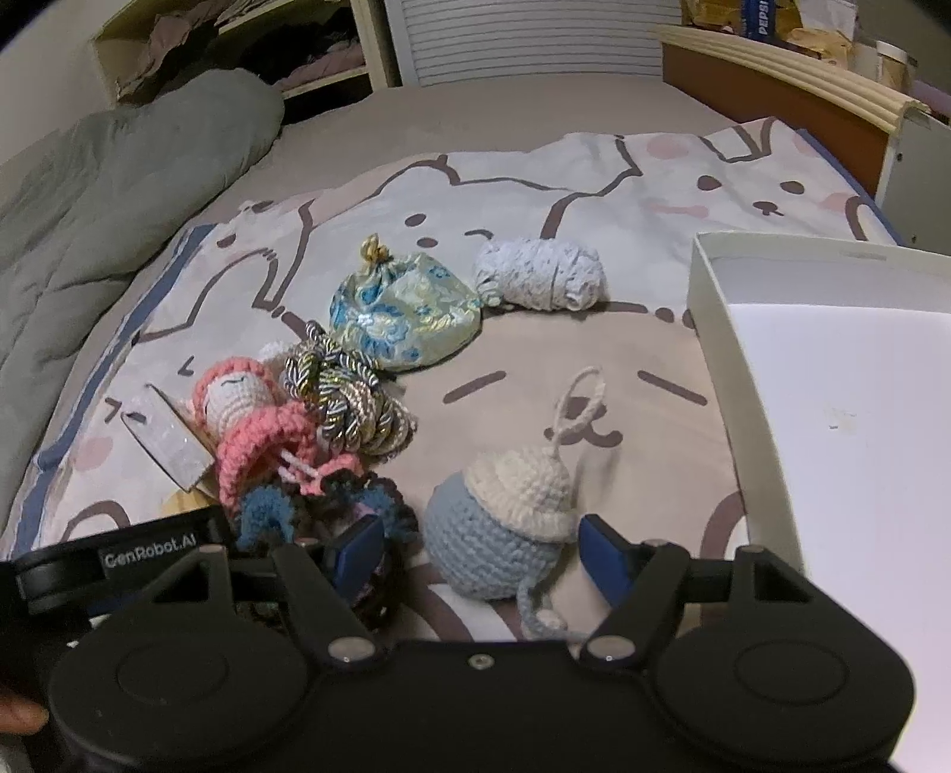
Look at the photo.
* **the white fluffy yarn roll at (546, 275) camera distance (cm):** 23.5
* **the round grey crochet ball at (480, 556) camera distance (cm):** 13.8
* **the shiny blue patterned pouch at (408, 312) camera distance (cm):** 24.1
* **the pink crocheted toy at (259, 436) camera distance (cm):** 19.1
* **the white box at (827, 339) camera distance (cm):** 20.2
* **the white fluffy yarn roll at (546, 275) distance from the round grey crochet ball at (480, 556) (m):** 0.160
